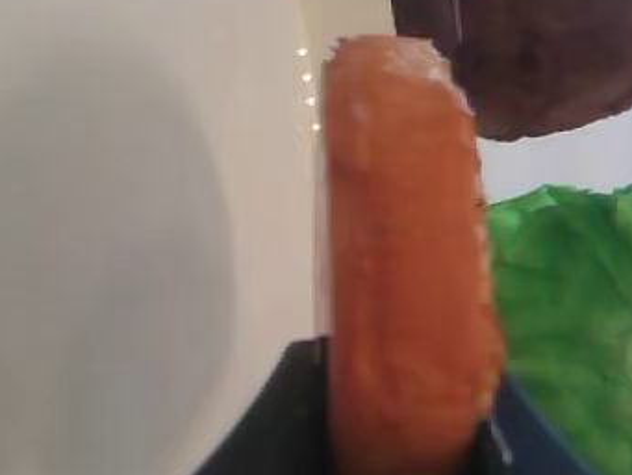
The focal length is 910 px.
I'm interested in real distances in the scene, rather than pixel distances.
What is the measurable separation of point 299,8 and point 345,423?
167 millimetres

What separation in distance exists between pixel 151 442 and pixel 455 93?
13.4cm

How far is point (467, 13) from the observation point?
244mm

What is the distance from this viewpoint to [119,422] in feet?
0.652

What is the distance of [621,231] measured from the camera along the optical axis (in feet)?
0.847

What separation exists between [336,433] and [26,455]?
0.113m

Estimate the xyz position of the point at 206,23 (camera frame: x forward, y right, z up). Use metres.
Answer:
(0.211, -0.025, 0.050)

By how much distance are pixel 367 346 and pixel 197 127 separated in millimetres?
135

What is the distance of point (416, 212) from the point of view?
0.087 meters

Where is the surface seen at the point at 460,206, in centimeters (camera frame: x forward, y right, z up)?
(8.7, 1.4, 0.3)

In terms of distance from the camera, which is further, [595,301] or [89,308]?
[595,301]

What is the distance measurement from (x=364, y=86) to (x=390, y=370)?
32 millimetres

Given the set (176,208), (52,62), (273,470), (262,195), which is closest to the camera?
(273,470)

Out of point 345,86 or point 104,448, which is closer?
point 345,86

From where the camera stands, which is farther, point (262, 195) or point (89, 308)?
point (262, 195)

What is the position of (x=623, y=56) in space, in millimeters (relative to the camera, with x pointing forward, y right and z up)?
(218, 76, 45)

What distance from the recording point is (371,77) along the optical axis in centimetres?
9.9

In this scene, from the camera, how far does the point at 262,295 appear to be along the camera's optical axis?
0.752 ft

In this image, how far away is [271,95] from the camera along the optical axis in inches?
8.96

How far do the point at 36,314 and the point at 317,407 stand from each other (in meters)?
0.099

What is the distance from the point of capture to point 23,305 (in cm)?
18.0

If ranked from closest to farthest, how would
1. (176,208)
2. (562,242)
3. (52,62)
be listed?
(52,62)
(176,208)
(562,242)

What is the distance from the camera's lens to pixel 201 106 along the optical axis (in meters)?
0.211
